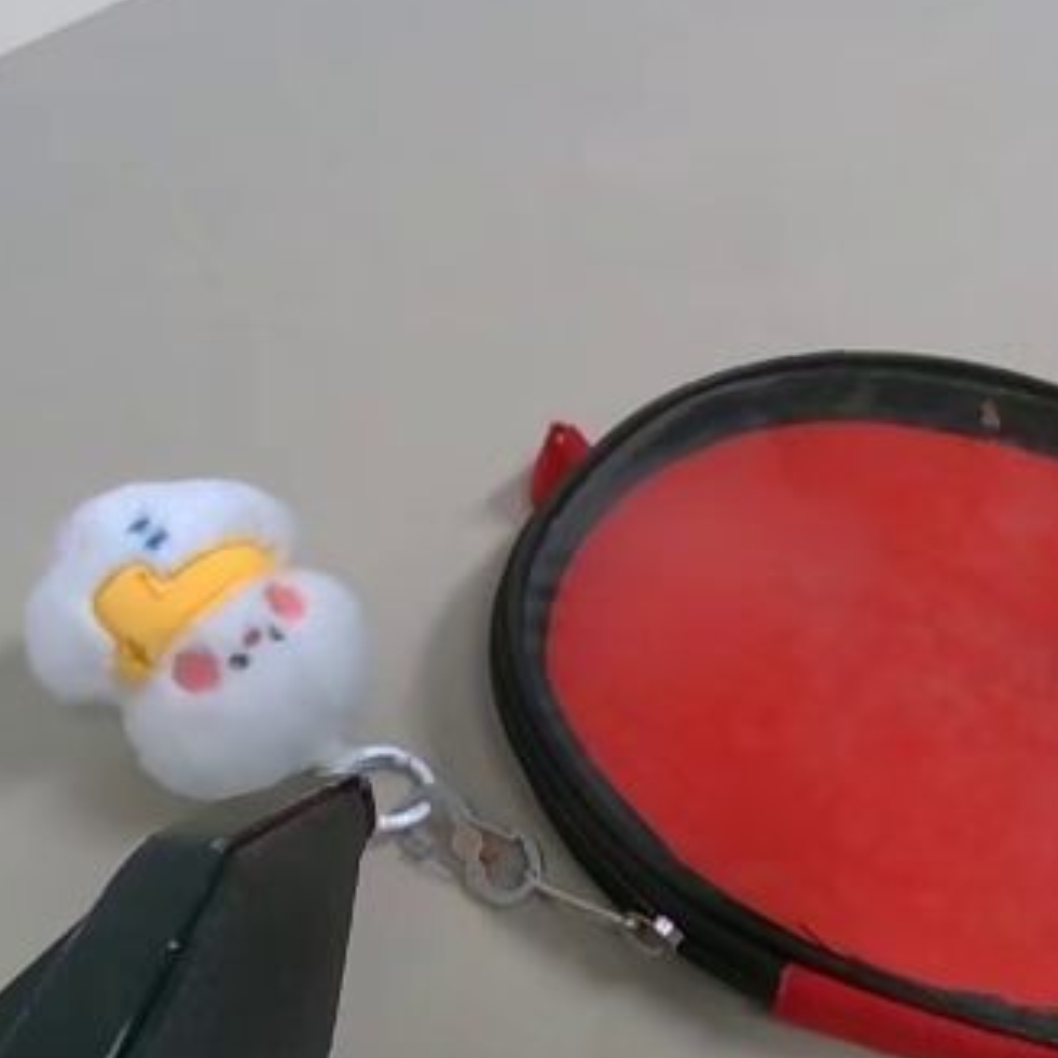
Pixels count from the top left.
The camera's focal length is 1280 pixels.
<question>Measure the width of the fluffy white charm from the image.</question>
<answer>0.059 m</answer>
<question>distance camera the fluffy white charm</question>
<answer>0.200 m</answer>
